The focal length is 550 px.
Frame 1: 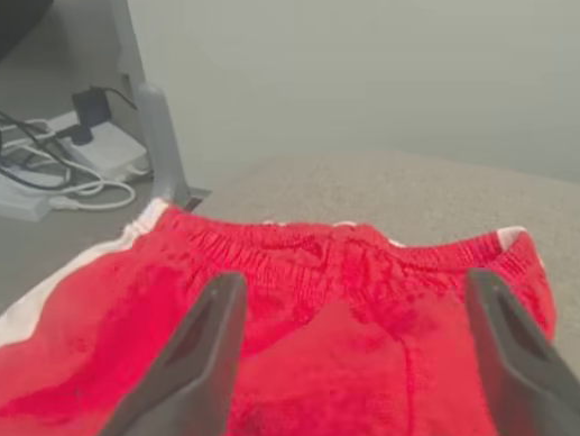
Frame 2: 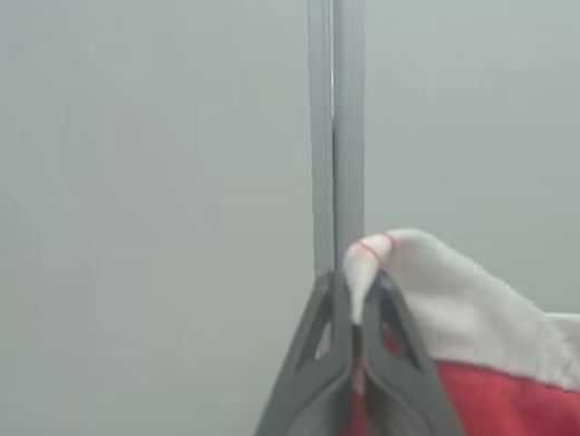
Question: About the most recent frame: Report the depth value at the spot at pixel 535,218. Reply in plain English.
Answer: Roughly 802 mm.

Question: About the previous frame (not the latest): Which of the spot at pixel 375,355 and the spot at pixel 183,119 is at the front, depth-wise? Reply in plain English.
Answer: That would be the spot at pixel 375,355.

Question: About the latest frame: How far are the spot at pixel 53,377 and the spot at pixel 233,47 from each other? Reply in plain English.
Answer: Around 395 mm, point to point.

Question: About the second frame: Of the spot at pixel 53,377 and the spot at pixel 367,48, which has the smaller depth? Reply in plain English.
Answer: The spot at pixel 53,377 is the nearer one.

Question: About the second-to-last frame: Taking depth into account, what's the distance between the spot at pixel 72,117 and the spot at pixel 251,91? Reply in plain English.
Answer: Just about 621 mm.

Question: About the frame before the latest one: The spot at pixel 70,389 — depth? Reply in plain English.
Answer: The camera is 181 mm from the spot at pixel 70,389.

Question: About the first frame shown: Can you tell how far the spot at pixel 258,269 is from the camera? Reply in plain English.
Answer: The spot at pixel 258,269 sits about 219 mm away.

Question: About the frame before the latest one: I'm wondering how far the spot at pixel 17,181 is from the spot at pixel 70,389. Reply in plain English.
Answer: They're about 931 mm apart.

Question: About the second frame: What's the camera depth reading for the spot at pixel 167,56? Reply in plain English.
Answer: Close to 609 mm.

